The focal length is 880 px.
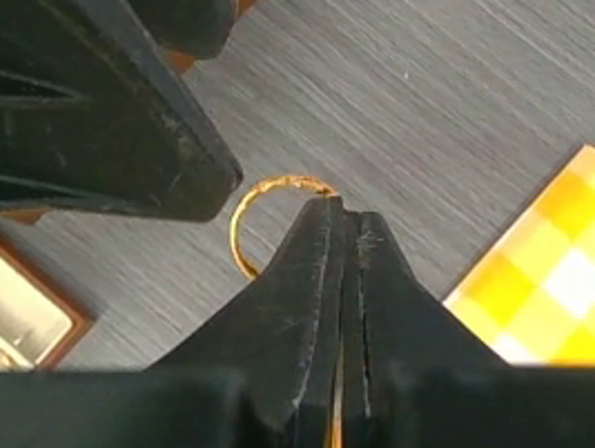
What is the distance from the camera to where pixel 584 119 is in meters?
0.418

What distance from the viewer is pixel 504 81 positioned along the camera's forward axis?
0.418 m

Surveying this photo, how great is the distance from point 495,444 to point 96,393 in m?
0.015

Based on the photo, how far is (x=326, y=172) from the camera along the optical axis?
0.411m

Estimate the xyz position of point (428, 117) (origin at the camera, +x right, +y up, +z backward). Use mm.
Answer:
(64, 52, -415)

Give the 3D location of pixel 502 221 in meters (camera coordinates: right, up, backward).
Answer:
(0.098, 0.001, -0.412)

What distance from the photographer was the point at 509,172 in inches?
16.31

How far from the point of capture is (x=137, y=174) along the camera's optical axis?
0.465 ft

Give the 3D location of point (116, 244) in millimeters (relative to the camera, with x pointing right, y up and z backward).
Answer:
(-81, -8, -405)

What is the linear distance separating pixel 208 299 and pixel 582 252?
0.174 m

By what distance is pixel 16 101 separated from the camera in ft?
0.406

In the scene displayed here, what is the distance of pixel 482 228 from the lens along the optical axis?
0.411 metres

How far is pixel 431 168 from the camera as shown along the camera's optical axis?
0.413 m

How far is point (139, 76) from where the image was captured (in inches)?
4.95

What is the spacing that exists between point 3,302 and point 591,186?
0.889ft
